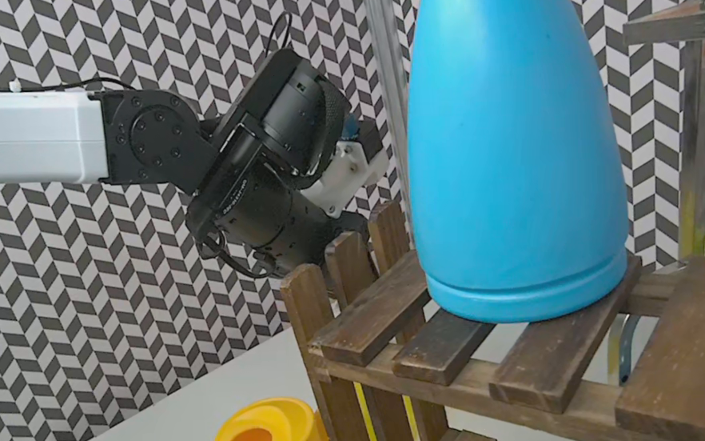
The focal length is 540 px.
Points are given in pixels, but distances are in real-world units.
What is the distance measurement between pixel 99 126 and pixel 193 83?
460mm

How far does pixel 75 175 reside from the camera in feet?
1.104

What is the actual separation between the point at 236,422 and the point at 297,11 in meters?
0.619

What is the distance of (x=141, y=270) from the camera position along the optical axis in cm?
75.7

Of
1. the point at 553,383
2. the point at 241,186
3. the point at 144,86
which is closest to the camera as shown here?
the point at 553,383

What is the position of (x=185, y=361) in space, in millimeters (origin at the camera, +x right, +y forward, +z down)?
(-268, 818, 214)

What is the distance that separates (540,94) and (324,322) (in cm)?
12.4

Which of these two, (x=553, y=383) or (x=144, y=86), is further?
(x=144, y=86)

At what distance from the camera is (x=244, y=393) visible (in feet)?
2.245

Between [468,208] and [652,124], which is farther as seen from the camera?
[652,124]

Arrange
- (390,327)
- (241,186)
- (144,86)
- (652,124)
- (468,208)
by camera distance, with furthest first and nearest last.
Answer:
(144,86)
(652,124)
(241,186)
(390,327)
(468,208)

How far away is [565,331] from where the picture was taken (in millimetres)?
207

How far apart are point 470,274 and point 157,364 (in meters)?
0.697

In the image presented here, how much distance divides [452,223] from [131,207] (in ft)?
2.070

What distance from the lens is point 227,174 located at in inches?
14.94

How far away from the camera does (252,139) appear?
1.254 ft

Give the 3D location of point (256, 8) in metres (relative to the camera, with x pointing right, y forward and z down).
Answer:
(-0.147, 0.819, -0.291)

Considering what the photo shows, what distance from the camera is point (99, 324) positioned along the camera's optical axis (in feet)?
2.380

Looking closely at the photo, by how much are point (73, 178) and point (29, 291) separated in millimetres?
429

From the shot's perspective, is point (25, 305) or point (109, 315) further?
point (109, 315)

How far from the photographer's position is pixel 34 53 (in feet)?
2.091

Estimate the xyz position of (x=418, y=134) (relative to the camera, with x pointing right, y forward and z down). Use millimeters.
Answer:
(22, 216, -29)

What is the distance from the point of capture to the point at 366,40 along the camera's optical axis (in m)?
0.947
